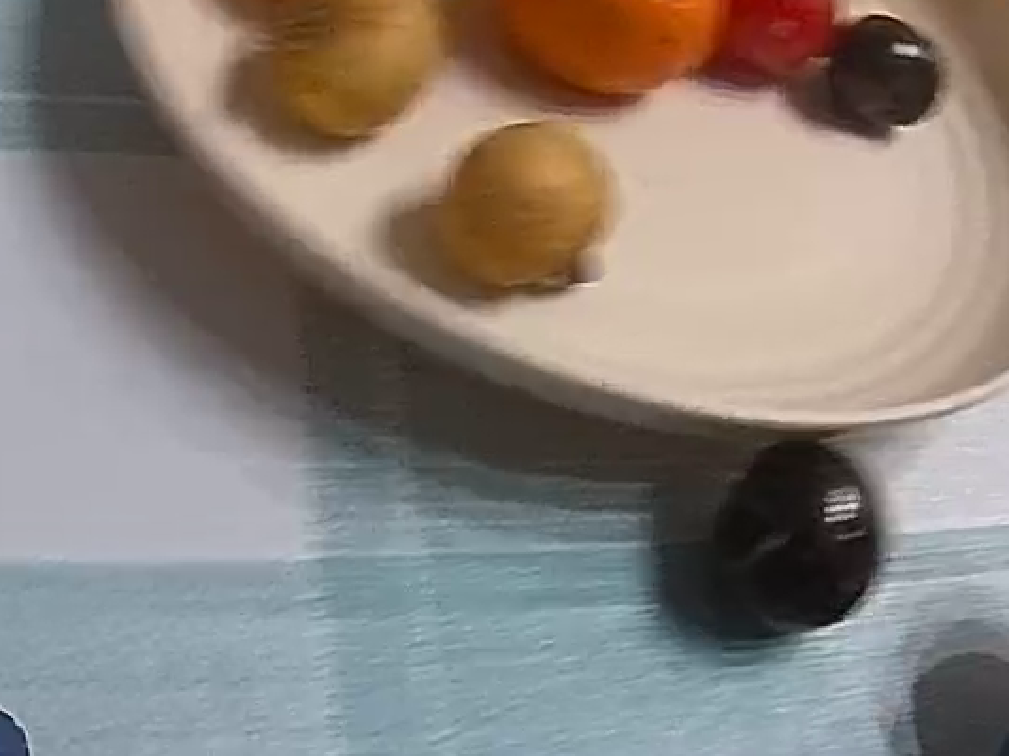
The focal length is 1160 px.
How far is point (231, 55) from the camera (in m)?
0.19
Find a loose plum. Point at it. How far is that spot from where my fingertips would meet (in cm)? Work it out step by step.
Where the fingertips would meet: pixel (510, 679), depth ≈ 13.1 cm
Loose plum: pixel (793, 540), depth ≈ 15.2 cm
Forward = object depth - fingertip depth = 15.2 - 13.1 = 2.1 cm
Right of the fingertips ≈ 3.8 cm
Down from the fingertips ≈ -1.3 cm
Total distance = √(forward² + right² + down²) = √(2.1² + 3.8² + (-1.3)²) = 4.5 cm
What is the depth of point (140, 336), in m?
0.17
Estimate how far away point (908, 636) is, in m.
0.17
